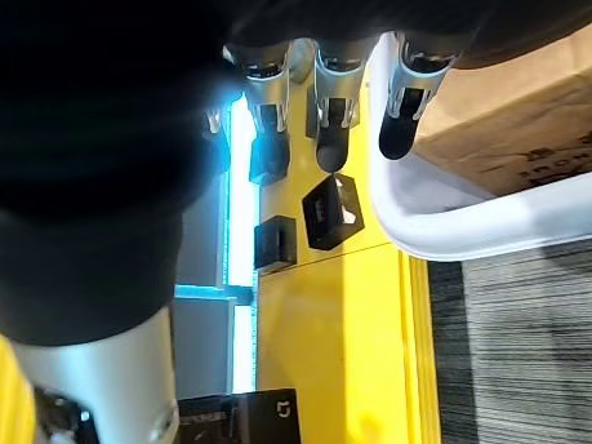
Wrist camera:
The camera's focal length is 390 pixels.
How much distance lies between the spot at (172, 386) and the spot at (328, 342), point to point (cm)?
56.6 cm
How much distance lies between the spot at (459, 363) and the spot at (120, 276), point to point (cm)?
68.4 cm
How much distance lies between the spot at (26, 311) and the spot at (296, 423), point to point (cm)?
71.9 cm
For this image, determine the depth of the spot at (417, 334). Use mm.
558 mm
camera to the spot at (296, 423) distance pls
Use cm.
69.1 cm
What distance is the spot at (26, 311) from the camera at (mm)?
63 mm
